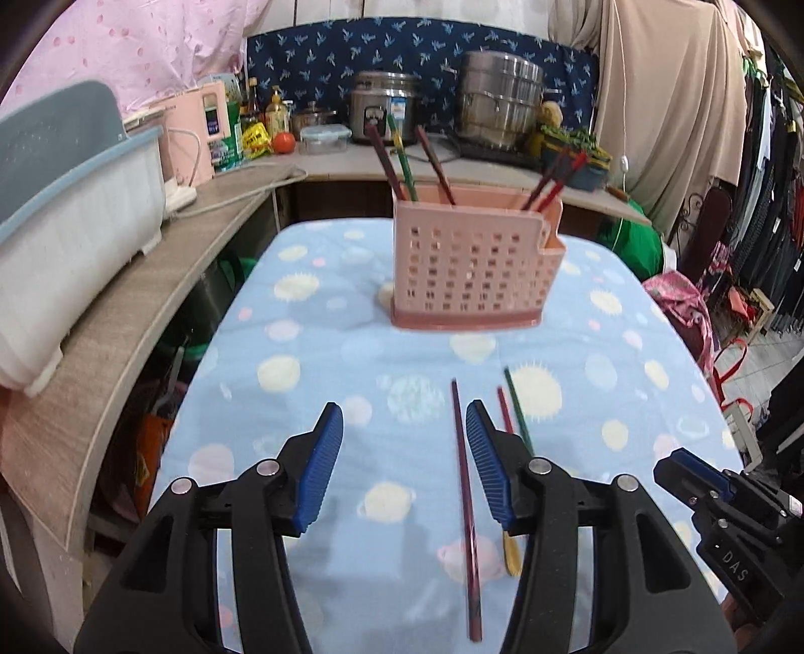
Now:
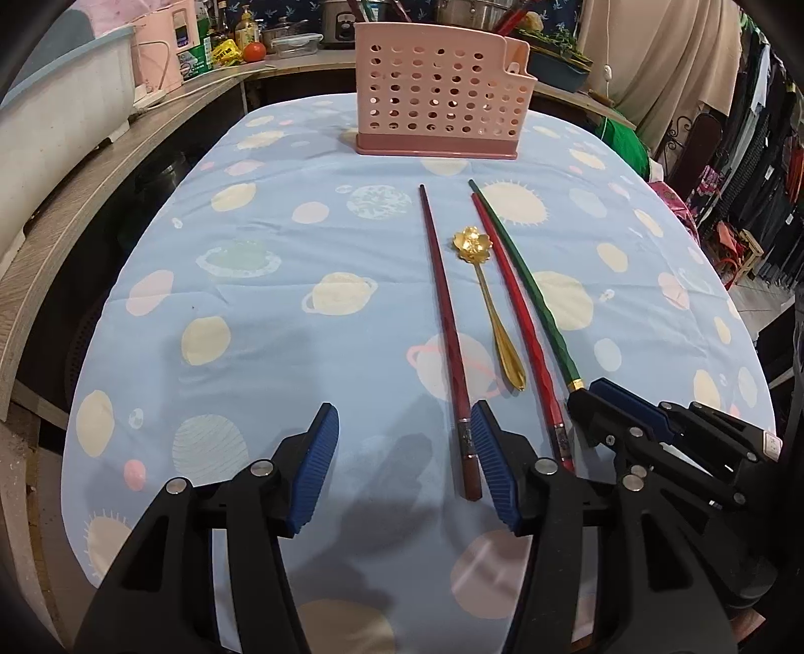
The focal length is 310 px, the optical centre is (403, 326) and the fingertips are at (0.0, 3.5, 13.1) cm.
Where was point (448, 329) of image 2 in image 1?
[469, 534]
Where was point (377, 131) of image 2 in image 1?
[413, 310]
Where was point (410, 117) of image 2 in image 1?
[445, 298]
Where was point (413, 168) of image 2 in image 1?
[446, 355]
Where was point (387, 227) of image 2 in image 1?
[423, 432]
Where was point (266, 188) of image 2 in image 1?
[310, 370]
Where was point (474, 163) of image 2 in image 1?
[501, 341]
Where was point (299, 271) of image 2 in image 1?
[352, 477]
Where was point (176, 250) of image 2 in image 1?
[229, 426]
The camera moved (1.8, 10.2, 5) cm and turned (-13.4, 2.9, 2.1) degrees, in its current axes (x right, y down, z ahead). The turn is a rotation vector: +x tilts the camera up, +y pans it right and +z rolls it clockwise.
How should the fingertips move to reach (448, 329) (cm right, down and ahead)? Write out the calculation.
Match in image 1: (469, 534)
Lens distortion: too large to triangulate
Depth by eye ≈ 17.2 cm
Right of the camera = (x - centre x) * depth / focal length = (448 - 403) * 17.2 / 310 = 2.5 cm
Down from the camera = (y - centre y) * depth / focal length = (329 - 326) * 17.2 / 310 = 0.2 cm
From the fingertips = (right, down, depth) - fingertips = (2.5, 0.2, 17.2) - (0.0, 3.5, 13.1) = (2.5, -3.3, 4.1) cm
Would the fingertips close on that exact spot? no
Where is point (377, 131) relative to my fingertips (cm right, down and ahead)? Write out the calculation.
Match in image 1: (413, 310)
Lens distortion: too large to triangulate
Depth by eye ≈ 26.7 cm
Right of the camera ≈ -2.6 cm
Down from the camera ≈ -19.6 cm
From the fingertips = (right, down, depth) - fingertips = (-2.6, -19.6, 26.7) - (0.0, 3.5, 13.1) = (-2.6, -23.1, 13.6) cm
Would the fingertips close on that exact spot? no
